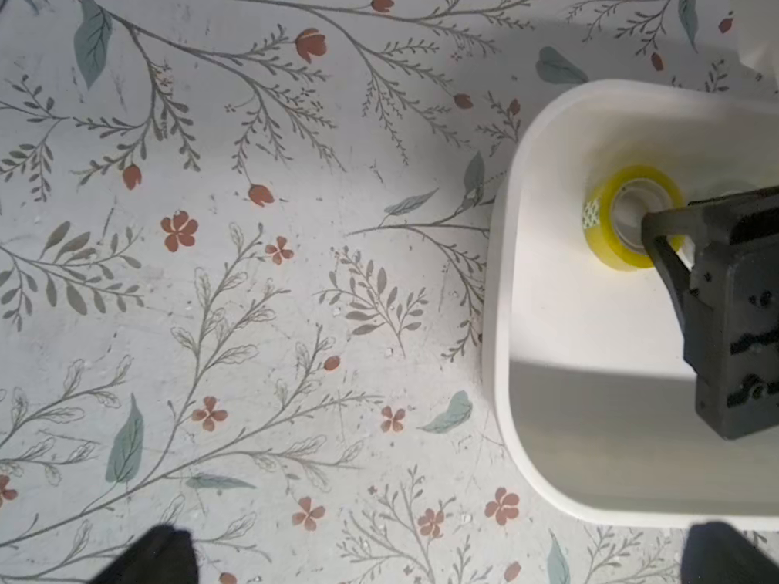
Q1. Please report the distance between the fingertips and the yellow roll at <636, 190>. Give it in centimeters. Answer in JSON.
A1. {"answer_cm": 21.2}

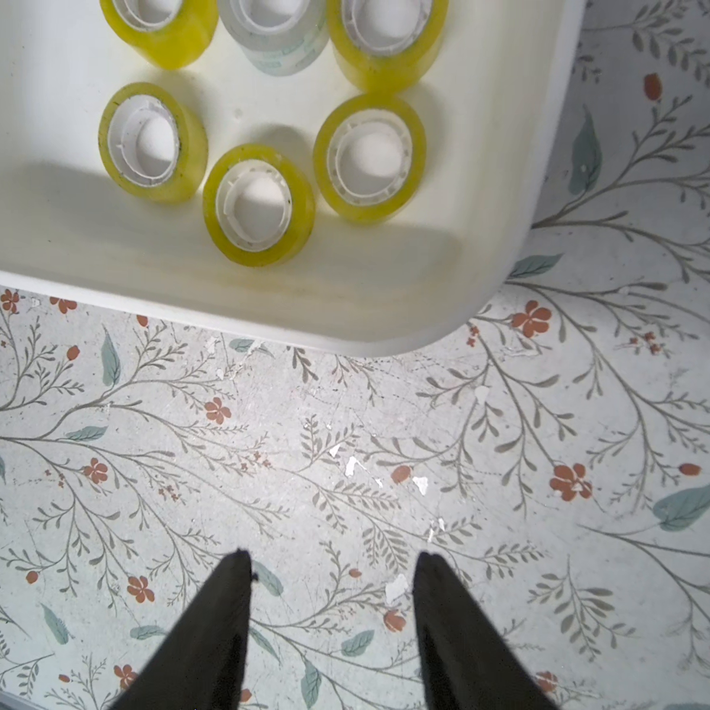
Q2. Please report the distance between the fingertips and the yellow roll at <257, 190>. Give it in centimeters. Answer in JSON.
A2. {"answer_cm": 16.1}

